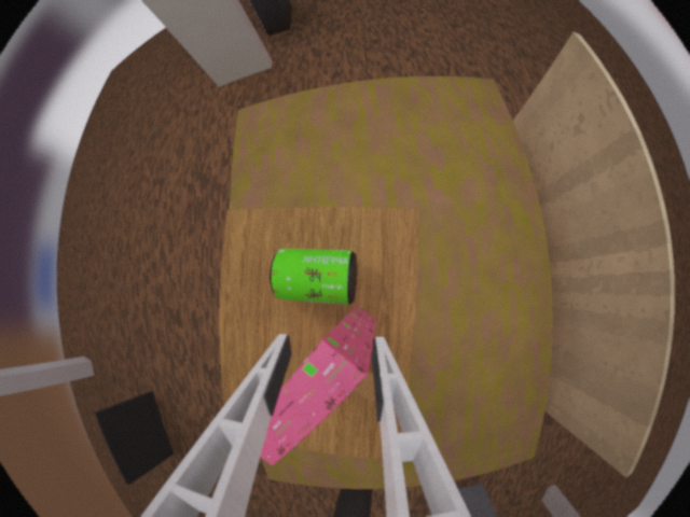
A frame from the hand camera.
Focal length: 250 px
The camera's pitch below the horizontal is 80 deg.
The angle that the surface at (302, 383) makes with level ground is 0 deg.
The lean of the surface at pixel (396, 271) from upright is 90 deg.
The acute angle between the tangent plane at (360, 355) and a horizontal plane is 90 deg.
